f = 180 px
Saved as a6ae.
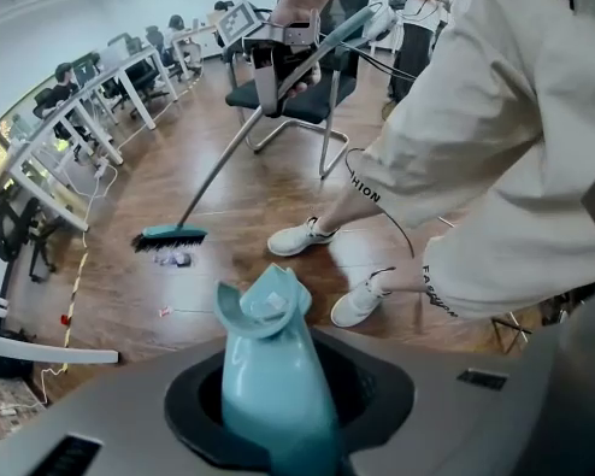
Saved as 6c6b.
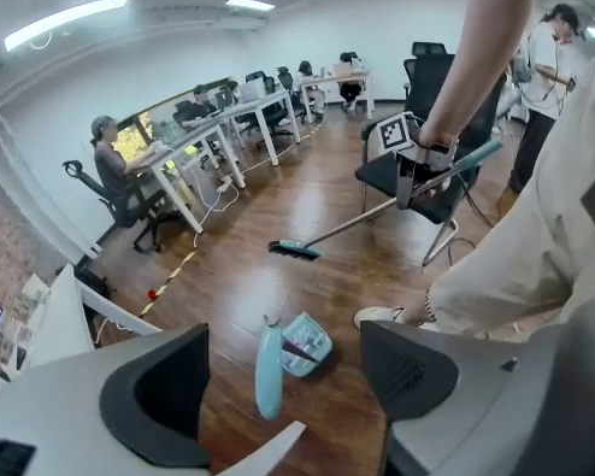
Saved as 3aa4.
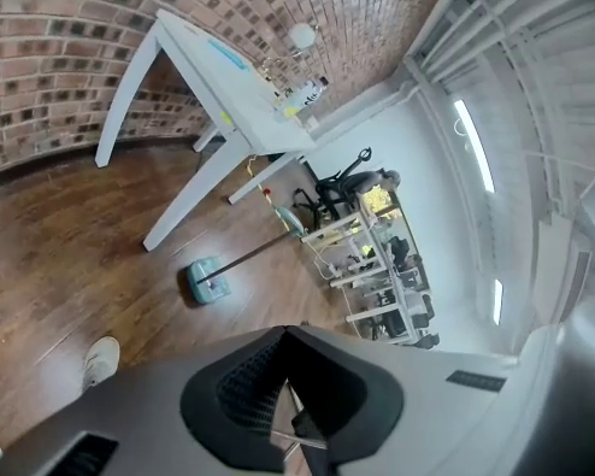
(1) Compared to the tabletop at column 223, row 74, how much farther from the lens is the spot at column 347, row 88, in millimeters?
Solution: about 1836 millimeters
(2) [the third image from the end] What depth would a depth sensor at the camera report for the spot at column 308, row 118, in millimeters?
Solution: about 598 millimeters
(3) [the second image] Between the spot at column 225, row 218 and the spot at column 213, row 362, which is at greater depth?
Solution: the spot at column 225, row 218
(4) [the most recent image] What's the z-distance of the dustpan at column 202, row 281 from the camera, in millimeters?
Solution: about 781 millimeters
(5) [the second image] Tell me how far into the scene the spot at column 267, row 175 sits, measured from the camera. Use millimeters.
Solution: about 2008 millimeters
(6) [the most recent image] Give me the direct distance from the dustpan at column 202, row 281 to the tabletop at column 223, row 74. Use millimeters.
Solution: about 815 millimeters
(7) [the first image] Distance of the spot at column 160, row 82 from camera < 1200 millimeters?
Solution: no
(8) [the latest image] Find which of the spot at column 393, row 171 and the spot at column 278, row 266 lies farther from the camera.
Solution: the spot at column 393, row 171
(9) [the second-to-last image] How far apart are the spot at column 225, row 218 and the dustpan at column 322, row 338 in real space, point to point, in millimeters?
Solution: about 1331 millimeters
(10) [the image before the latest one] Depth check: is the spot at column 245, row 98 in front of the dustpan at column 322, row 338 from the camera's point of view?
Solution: no
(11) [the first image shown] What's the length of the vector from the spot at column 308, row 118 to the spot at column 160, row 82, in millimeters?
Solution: about 3380 millimeters
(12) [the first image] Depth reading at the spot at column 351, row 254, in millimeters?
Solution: about 791 millimeters
